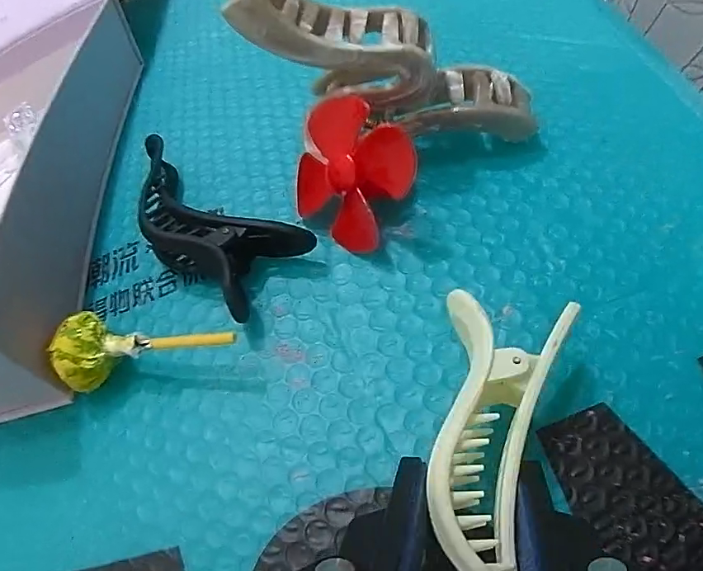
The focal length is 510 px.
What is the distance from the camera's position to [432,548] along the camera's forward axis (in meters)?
0.120

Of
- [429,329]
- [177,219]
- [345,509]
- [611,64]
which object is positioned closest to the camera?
[345,509]

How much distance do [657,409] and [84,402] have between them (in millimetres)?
196

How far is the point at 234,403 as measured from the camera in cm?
15.6

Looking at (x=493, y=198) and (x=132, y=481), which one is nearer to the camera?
(x=132, y=481)

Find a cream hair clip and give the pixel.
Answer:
[492, 445]

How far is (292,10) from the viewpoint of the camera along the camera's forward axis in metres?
0.155

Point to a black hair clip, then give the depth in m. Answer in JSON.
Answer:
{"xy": [203, 238], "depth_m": 0.165}

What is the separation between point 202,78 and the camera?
257 mm

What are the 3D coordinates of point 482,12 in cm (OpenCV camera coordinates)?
(6.4, -15.3, 24.6)

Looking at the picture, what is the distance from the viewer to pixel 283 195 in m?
0.198

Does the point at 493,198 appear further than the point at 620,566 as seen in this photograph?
Yes

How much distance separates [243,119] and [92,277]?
0.323 feet

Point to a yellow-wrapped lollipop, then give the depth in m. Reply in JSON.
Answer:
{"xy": [87, 350], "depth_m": 0.154}

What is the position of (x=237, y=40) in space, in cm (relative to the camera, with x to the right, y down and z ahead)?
(-7.4, -14.5, 27.2)

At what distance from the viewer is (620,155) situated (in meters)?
0.181

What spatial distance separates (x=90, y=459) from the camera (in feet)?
0.507

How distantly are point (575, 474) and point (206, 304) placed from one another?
135 millimetres

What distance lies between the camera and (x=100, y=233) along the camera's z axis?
8.30 inches

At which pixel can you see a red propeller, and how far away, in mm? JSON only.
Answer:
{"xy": [351, 172], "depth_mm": 165}

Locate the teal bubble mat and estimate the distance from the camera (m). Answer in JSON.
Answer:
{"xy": [549, 247], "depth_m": 0.166}
